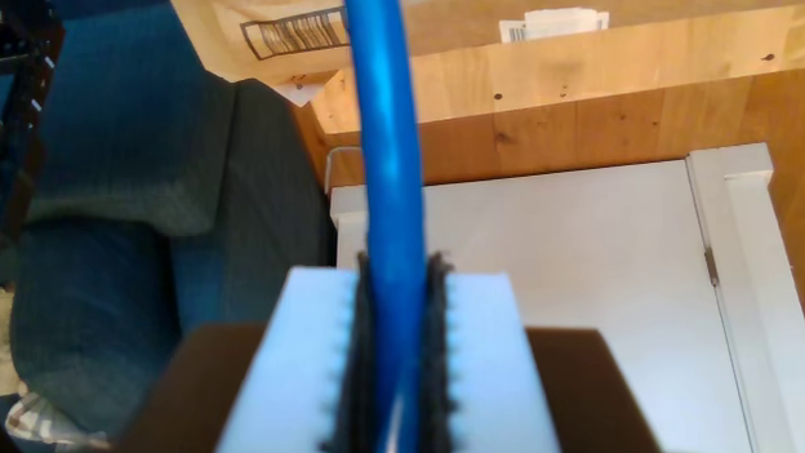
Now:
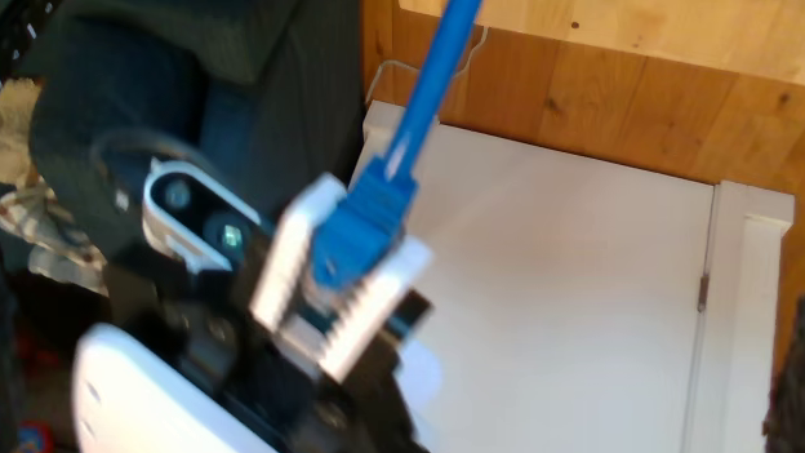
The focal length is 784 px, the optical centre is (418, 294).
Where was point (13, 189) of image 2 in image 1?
[18, 397]
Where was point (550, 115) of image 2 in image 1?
[504, 146]
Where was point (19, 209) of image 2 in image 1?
[30, 415]
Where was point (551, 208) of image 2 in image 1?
[536, 233]
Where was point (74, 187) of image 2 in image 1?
[70, 394]
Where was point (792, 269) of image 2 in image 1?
[789, 210]
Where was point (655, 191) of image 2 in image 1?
[630, 183]
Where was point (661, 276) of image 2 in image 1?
[665, 264]
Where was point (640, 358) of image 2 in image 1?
[673, 351]
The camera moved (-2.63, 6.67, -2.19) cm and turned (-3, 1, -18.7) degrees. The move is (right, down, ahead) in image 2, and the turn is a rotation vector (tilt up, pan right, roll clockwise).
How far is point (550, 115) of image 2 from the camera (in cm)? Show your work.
In image 1: (504, 146)
Lens distortion: small
With the camera's turn undone = (504, 146) rotated by (3, -1, 18.7) degrees = (541, 138)
Shift in y = 138 - 115 = 23 px
Pixels from centre = 138 - 294 = -156 px
Depth = (focal length * move down - pixels from centre * move ahead) / shift = (784 * 6.67 - (-156) * (-2.19)) / 23 = (5229.28 - 341.64) / 23 = 4887.64 / 23 = 212.5 cm
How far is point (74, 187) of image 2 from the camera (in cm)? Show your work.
In image 1: (70, 394)
Lens distortion: small
With the camera's turn undone = (70, 394) rotated by (3, -1, 18.7) degrees = (47, 234)
Shift in y = 234 - 187 = 47 px
Pixels from centre = 234 - 294 = -60 px
Depth = (focal length * move down - pixels from centre * move ahead) / shift = (784 * 6.67 - (-60) * (-2.19)) / 47 = (5229.28 - 131.4) / 47 = 5097.88 / 47 = 108.5 cm
